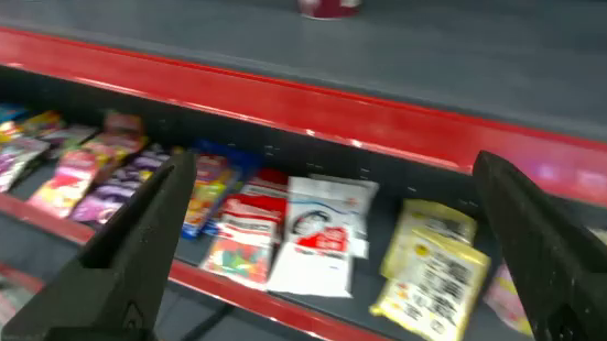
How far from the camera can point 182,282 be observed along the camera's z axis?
660 mm

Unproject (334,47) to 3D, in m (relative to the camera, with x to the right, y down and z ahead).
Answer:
(0.029, -0.112, 0.332)

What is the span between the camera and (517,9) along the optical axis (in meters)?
0.419

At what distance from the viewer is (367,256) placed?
644 mm

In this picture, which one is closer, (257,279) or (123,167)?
(257,279)

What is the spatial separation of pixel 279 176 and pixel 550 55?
1.811ft

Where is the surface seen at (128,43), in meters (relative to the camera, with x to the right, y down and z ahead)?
(-0.163, -0.119, 0.341)

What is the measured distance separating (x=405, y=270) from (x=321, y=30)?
414mm

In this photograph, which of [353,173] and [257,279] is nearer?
[257,279]

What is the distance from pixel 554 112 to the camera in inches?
9.67

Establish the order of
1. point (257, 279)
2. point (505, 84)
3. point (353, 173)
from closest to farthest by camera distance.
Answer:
point (505, 84)
point (257, 279)
point (353, 173)

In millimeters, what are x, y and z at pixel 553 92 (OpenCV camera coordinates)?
(185, -57, 267)

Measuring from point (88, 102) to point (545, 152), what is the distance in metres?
1.028

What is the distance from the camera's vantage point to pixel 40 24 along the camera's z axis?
1.249 ft

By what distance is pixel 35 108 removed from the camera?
41.06 inches

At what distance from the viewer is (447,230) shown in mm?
673

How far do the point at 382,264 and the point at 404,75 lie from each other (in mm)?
424

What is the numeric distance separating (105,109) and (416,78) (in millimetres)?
898

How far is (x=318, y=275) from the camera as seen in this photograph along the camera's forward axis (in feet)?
1.958

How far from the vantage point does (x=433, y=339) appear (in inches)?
20.80

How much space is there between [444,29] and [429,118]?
0.539ft

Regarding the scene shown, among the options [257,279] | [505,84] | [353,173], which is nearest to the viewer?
[505,84]

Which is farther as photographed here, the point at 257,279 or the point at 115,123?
the point at 115,123
